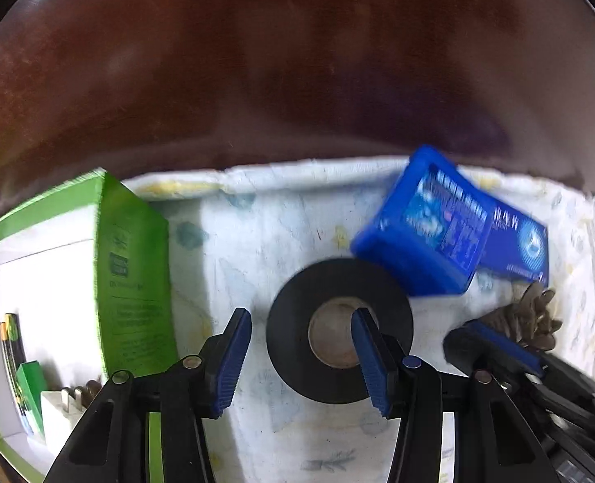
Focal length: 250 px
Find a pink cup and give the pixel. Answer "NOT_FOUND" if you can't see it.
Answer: NOT_FOUND
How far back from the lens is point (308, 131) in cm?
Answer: The depth is 11.0 cm.
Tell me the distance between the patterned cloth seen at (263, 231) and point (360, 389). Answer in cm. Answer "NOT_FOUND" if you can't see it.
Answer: ~9.9 cm
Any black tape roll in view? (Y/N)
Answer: Y
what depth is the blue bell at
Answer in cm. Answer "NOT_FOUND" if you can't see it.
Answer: NOT_FOUND
